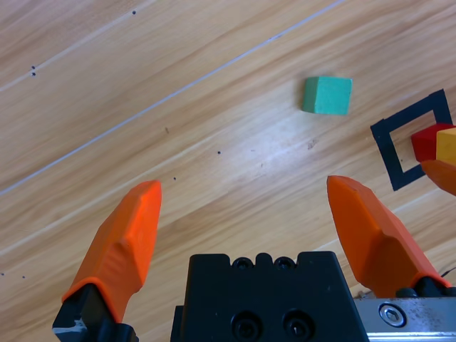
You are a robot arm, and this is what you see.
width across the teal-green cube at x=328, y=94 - 5.0 centimetres
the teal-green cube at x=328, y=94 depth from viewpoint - 30.7 centimetres
